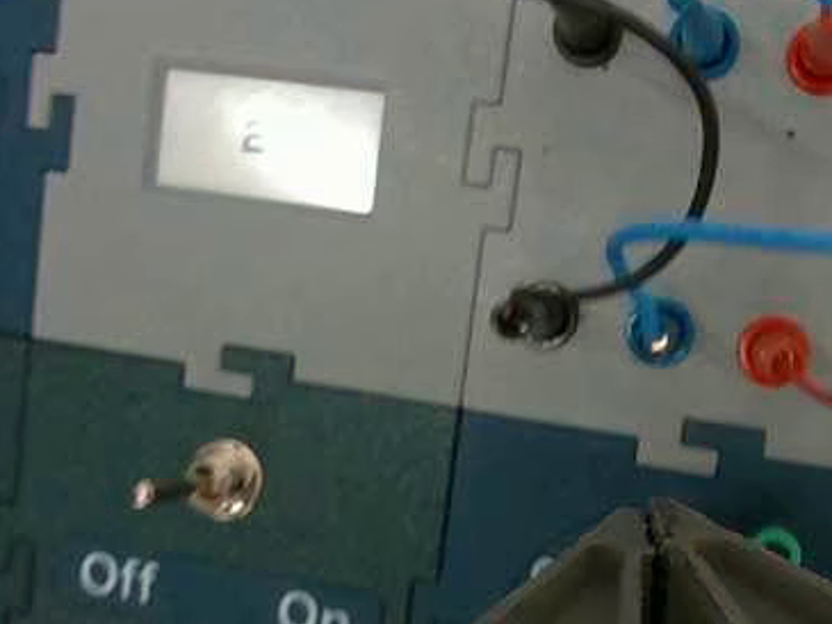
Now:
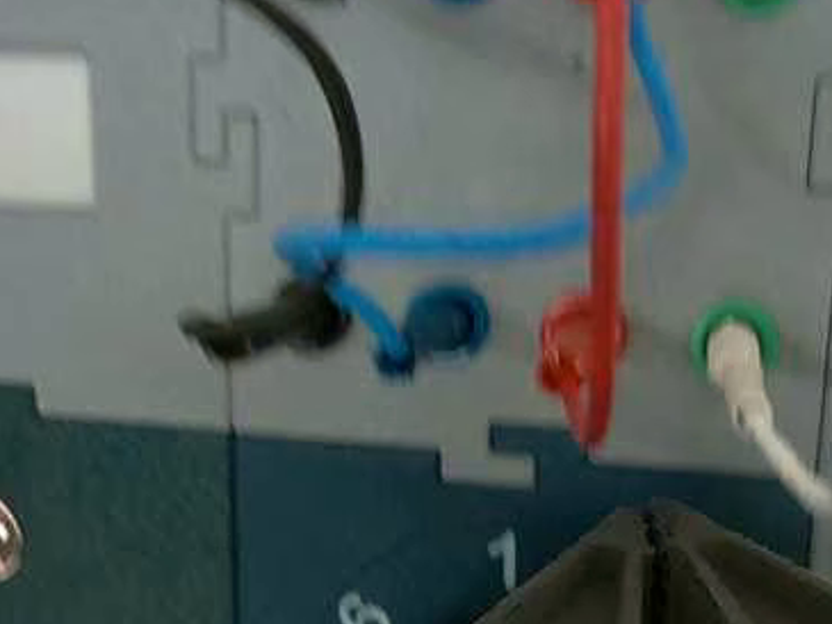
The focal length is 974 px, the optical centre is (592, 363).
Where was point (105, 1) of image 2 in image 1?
[409, 51]
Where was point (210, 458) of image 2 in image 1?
[438, 429]
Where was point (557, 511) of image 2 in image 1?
[731, 496]
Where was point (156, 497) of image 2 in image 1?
[386, 459]
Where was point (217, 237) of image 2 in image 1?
[473, 246]
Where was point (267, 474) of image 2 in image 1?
[486, 446]
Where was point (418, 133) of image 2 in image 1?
[652, 177]
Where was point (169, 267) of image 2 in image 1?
[429, 267]
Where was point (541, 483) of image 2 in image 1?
[721, 471]
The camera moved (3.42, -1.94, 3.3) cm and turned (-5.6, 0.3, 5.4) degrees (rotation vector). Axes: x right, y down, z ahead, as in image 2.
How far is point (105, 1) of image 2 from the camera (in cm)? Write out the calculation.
Match in image 1: (409, 51)
Lens distortion: small
Corrected for the turn = (409, 51) rotated by (5.6, -0.3, -5.4) degrees = (363, -38)
Shift in x = 363 - 105 = 258 px
Pixels from centre = 363 - 592 = -229 px
Depth = (focal length * move right - pixels from centre * move ahead) / shift = (974 * 3.42 - (-229) * 3.3) / 258 = (3331.08 - (-755.7)) / 258 = 4086.78 / 258 = 15.8 cm
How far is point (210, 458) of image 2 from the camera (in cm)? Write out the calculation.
Match in image 1: (438, 429)
Lens distortion: small
Corrected for the turn = (438, 429) rotated by (5.6, -0.3, -5.4) degrees = (436, 348)
Shift in x = 436 - 210 = 226 px
Pixels from centre = 436 - 592 = -156 px
Depth = (focal length * move right - pixels from centre * move ahead) / shift = (974 * 3.42 - (-156) * 3.3) / 226 = (3331.08 - (-514.8)) / 226 = 3845.88 / 226 = 17.0 cm
